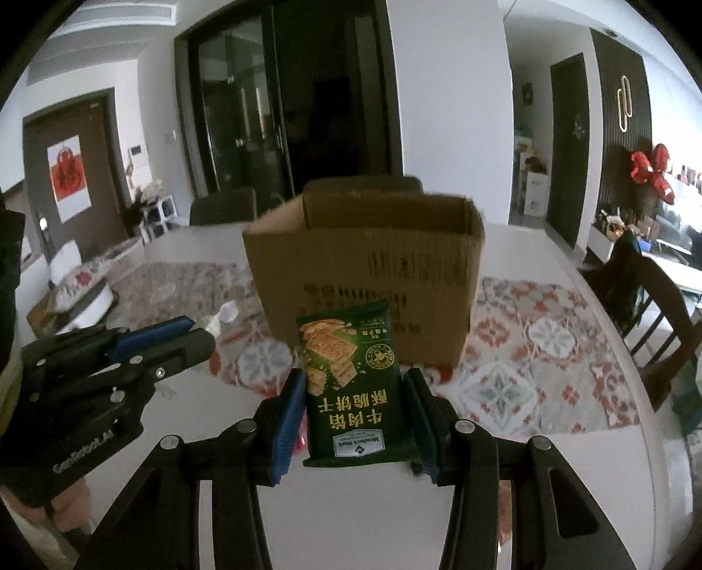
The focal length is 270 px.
Query: Which object has the greater depth, point (433, 187) or point (320, 396)?
Result: point (433, 187)
Query: How far back from the lens is point (316, 450) (mm)?
Result: 97 mm
Query: Where along the depth axis is the green cracker packet seen at (351, 386), counting from the camera (mm)?
Result: 111 mm
Query: depth from camera for point (376, 325)
Answer in mm.
Result: 131 mm
